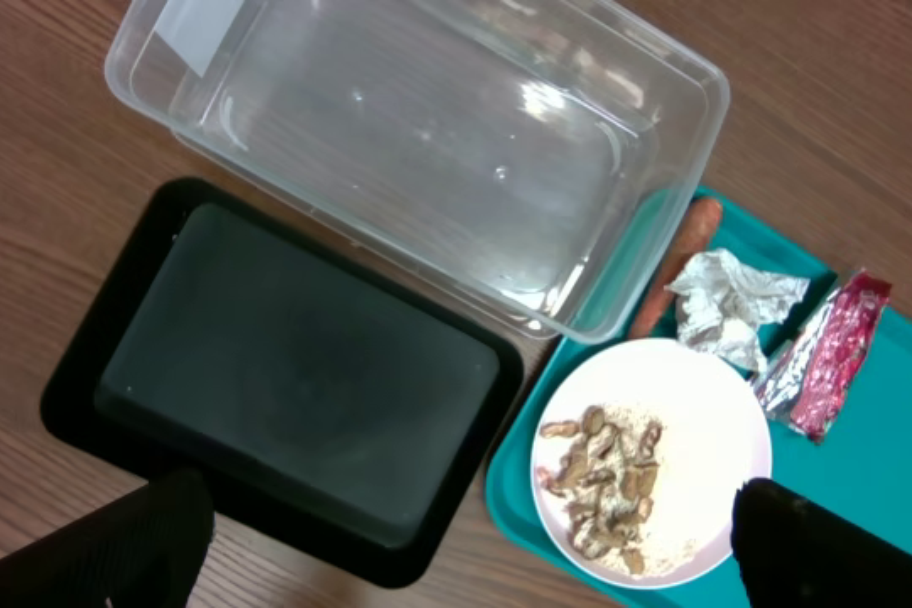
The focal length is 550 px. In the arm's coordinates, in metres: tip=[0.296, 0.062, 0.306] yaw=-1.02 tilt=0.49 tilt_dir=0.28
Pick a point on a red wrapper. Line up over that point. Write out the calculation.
Red wrapper: pixel (801, 389)
Spot straight below the gripper: (412, 356)
Error right in the picture ≈ 0.287 m
Error up in the picture ≈ -0.022 m
Picture right, in the arm's axes = (cos(yaw), sin(yaw)) = (cos(-1.02), sin(-1.02)) = (0.523, -0.852)
Picture up, in the arm's axes = (-sin(yaw), cos(yaw)) = (0.852, 0.523)
Move = error right × picture right + error up × picture up = 0.287 × (0.523, -0.852) + (-0.022) × (0.852, 0.523) = (0.131, -0.256) m
Goal = tip + move = (0.296, 0.062) + (0.131, -0.256) = (0.427, -0.194) m
Length of the move = √(0.131² + (-0.256)²) = 0.288 m
Already lined up (within 0.02 m)? 0.288 ≥ 0.02, so no
